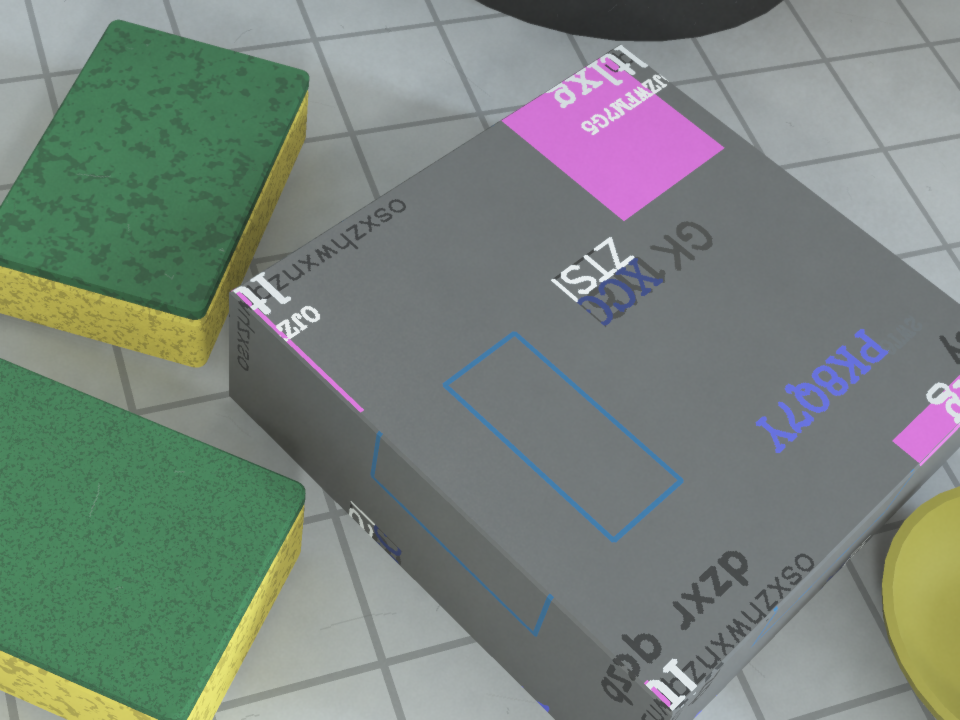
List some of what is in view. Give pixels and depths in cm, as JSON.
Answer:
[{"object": "box", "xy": [606, 389], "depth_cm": 39.1}]

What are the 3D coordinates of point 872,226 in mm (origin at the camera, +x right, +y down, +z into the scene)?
(138, -47, 512)

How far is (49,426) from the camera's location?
14.97 inches

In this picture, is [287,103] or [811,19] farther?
[811,19]

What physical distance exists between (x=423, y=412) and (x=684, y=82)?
0.720 ft

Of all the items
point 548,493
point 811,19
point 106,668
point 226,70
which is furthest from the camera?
point 811,19

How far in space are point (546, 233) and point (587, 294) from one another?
0.02 metres

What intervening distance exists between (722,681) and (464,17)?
276mm

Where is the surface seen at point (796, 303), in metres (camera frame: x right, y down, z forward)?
(0.091, -0.016, 0.418)

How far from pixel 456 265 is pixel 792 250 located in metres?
0.10

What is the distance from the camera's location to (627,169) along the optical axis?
44.0cm

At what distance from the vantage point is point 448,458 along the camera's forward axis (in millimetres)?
372

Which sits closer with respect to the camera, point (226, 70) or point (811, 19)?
point (226, 70)

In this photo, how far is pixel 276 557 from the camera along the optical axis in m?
0.38

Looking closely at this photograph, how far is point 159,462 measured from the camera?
0.38 m

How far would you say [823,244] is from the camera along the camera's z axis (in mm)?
433

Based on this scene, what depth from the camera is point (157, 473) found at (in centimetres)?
37.7

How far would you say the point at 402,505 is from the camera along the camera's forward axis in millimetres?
386
